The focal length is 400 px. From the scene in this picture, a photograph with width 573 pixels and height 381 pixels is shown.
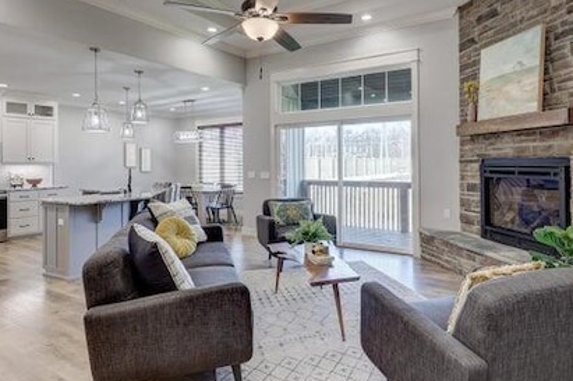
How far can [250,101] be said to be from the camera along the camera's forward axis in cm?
694

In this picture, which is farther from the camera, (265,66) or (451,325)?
(265,66)

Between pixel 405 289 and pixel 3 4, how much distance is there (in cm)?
476

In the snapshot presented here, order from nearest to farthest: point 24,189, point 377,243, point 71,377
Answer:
1. point 71,377
2. point 377,243
3. point 24,189

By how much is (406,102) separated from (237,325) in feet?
13.5

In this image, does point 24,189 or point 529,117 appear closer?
point 529,117

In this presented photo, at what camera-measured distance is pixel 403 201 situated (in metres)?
5.76

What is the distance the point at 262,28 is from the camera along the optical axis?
305cm

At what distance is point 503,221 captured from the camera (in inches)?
173

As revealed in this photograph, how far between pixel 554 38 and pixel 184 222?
151 inches

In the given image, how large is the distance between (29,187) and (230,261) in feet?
20.5

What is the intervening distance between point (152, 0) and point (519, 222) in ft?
15.5

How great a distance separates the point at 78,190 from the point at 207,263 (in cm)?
710

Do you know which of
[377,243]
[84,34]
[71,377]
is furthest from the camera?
[377,243]

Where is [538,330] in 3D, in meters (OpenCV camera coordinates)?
(0.92, 0.50, 1.47)

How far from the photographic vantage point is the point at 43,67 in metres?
6.32

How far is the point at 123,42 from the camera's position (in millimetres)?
4848

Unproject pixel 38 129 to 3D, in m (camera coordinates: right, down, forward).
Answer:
(-5.07, -1.29, 8.36)

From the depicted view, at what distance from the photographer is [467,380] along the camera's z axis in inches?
56.5

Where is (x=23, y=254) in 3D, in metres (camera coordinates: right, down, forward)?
(-3.90, 0.93, 6.21)

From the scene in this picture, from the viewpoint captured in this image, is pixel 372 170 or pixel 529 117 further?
pixel 372 170

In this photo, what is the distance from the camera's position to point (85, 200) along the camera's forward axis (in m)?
4.90

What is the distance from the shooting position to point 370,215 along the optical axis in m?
6.14
